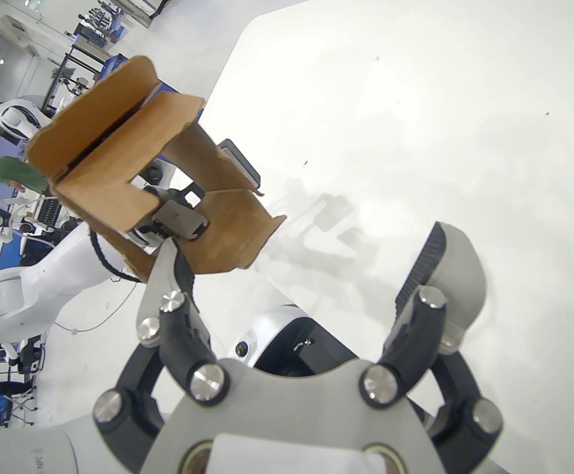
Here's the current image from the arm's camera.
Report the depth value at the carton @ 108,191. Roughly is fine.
0.11 m.
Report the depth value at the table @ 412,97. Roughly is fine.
0.32 m.
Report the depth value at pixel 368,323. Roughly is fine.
0.29 m.
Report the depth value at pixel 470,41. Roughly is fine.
0.28 m.
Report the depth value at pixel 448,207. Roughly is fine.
0.26 m.
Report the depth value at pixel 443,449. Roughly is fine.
0.06 m.
